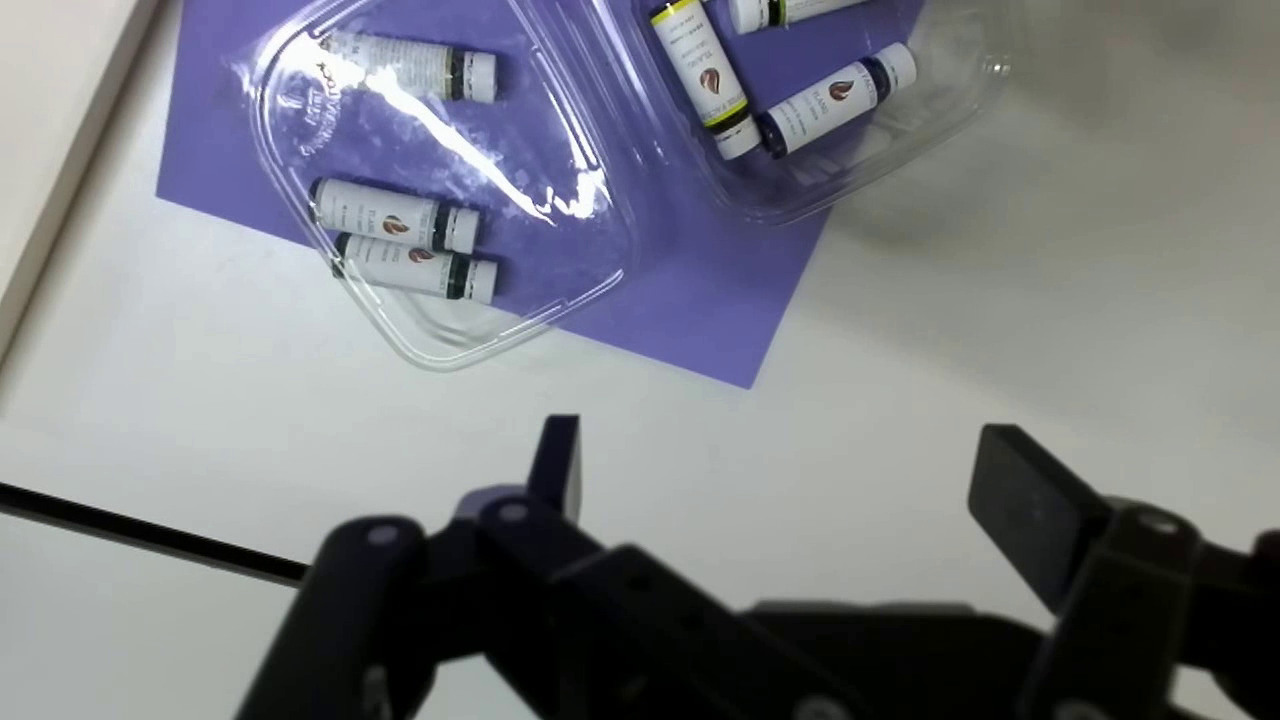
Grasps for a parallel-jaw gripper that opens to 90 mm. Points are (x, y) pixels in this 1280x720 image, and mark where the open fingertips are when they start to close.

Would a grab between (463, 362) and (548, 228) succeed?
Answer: No

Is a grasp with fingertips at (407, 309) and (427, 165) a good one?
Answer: Yes

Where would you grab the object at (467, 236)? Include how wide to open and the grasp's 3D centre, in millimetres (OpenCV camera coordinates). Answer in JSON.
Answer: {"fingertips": [[401, 301], [418, 171]], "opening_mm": 68, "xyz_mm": [-119, -64, 375]}

